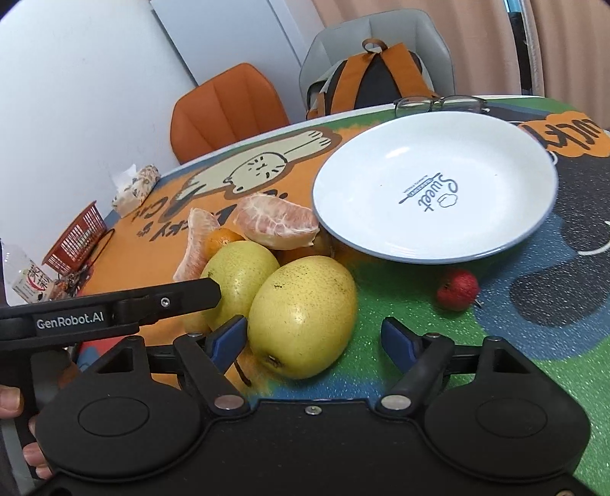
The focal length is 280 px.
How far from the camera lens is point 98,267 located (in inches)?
18.31

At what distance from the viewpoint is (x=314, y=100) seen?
2.420 feet

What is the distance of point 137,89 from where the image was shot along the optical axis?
81.8 cm

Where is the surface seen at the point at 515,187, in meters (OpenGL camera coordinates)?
(0.166, 0.052, -0.186)

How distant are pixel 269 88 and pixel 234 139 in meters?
0.265

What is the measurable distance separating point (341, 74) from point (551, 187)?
67.0 cm

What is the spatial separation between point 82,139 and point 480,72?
5.666ft

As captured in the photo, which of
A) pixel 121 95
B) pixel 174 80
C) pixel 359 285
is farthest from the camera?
pixel 174 80

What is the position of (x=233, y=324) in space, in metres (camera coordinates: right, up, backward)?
(-0.037, -0.034, -0.126)

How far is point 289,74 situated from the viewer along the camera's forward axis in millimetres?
954

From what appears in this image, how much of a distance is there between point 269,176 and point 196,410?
1.194 feet

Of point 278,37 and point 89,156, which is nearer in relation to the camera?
point 89,156

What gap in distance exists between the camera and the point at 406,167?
26.6 cm

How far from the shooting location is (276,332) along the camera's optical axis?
138 mm

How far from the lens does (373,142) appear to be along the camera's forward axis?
0.910 ft

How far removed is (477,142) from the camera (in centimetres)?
22.9

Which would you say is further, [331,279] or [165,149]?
[165,149]

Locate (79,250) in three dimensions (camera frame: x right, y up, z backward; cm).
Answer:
(-59.7, 0.3, -54.1)

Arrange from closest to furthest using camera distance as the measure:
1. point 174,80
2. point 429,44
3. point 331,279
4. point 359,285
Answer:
point 331,279, point 359,285, point 429,44, point 174,80

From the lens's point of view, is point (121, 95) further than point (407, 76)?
Yes

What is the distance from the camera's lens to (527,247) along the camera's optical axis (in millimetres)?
163

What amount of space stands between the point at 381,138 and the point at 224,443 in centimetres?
29.4

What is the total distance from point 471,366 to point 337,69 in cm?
81.5
